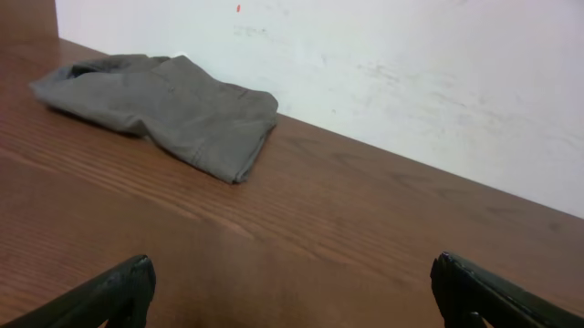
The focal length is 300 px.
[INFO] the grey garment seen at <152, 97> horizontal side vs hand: left
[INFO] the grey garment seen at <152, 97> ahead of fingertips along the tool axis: 35.5 centimetres
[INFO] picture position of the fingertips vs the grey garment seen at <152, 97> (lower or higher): lower
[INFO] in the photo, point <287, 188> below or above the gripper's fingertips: above
